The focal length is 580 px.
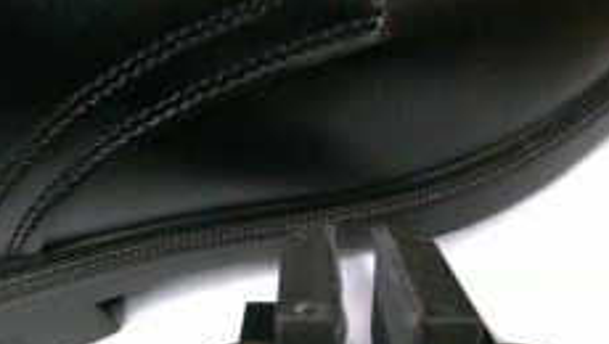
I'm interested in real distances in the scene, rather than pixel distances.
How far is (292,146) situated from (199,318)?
53mm

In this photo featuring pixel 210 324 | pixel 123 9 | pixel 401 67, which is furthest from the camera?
pixel 210 324

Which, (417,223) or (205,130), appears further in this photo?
(417,223)

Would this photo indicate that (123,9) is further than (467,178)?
No

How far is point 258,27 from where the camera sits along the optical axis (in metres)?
0.089

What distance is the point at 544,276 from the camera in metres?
0.125

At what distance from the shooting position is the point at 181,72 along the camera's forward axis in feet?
0.290

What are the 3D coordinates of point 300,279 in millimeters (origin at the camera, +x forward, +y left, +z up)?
(78, 1, -15)

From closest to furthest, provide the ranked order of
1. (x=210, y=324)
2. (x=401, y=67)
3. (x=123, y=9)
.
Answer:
(x=123, y=9) < (x=401, y=67) < (x=210, y=324)

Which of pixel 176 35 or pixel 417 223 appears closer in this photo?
pixel 176 35

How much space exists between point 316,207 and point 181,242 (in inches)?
1.05

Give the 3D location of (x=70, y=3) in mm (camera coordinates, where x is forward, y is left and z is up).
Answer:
(78, 31, 22)

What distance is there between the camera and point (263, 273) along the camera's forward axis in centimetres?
12.8

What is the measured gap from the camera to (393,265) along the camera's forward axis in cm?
8.3

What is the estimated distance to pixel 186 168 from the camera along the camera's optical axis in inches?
3.89

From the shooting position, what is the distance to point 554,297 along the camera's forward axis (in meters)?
0.121

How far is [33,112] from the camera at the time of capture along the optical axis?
84mm

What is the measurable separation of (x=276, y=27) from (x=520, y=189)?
0.073 meters

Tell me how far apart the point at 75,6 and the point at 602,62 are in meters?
0.105

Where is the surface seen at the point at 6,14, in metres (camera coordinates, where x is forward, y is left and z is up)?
(0.076, 0.038, 0.020)

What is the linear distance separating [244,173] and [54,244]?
0.120 feet

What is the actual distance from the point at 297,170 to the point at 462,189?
0.126 ft

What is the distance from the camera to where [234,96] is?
0.093 metres
